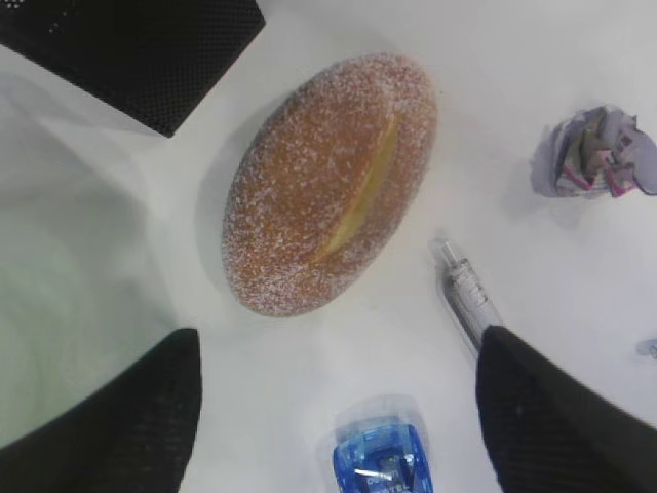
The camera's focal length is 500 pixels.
**Question:** Between pixel (107,311) and pixel (309,301), what's closest to the camera?
**Answer:** pixel (309,301)

**Question:** Which one is more in the foreground, pixel (43,373) or pixel (619,167)?
**Answer:** pixel (619,167)

**Question:** Please report the distance between the lens and pixel (594,377). I need it in cm.
**Answer:** 21.0

**Question:** Camera distance of pixel (234,353) in cm?
**Answer:** 22.6

**Question:** What's the straight distance from pixel (594,377) over to pixel (619,167) in cm?
**Answer:** 8.6

